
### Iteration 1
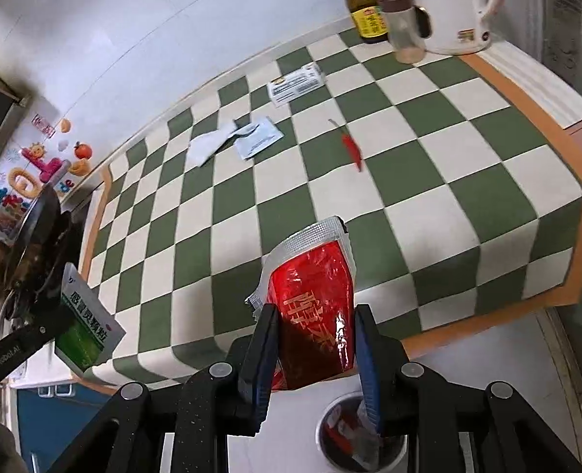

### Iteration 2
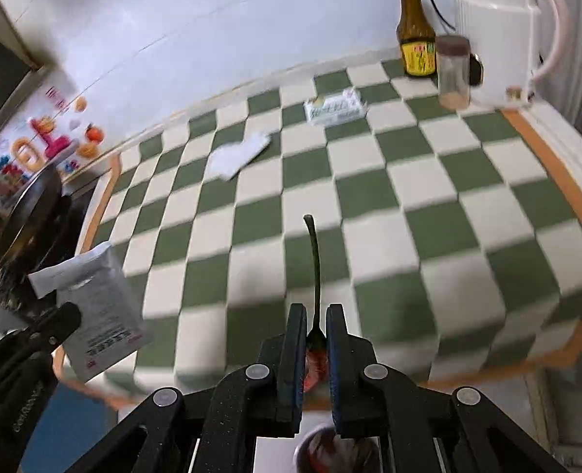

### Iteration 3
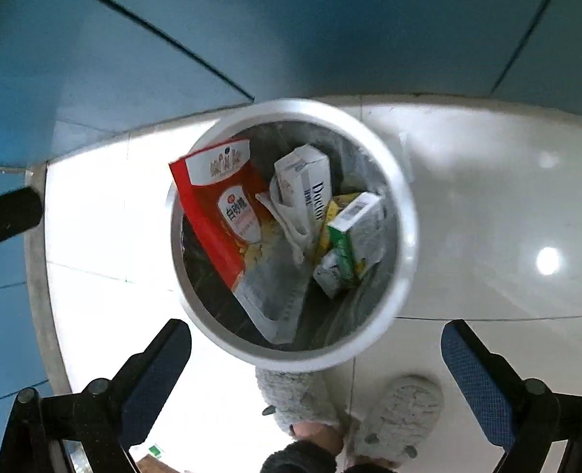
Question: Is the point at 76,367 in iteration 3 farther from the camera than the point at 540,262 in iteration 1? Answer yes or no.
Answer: yes

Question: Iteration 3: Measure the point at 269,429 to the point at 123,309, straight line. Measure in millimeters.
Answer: 442 mm

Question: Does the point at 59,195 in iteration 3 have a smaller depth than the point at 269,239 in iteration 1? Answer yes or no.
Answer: no

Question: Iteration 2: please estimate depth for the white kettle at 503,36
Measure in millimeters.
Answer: 274 mm

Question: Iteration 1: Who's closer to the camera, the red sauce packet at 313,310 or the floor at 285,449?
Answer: the red sauce packet

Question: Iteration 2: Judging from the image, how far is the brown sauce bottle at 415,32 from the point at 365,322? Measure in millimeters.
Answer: 486 mm

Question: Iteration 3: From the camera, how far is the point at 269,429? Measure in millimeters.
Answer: 517 mm

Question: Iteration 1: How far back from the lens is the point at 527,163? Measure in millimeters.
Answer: 255 mm

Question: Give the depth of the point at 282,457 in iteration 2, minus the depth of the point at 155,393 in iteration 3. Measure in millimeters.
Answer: 785 mm

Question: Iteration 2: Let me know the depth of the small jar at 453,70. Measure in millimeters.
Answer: 362 mm

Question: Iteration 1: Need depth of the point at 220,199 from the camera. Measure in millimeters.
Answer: 440 mm

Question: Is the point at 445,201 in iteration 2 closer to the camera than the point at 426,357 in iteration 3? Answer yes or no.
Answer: yes

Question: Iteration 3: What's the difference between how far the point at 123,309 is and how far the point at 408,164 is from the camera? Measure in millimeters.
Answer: 243 mm

